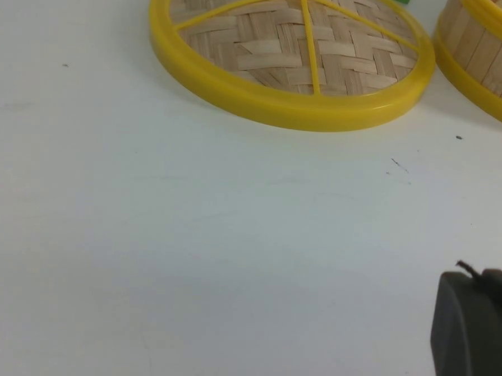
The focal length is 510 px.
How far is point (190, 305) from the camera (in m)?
0.227
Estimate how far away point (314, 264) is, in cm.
25.5
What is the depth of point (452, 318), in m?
0.103
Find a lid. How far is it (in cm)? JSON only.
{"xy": [299, 50], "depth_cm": 34.5}
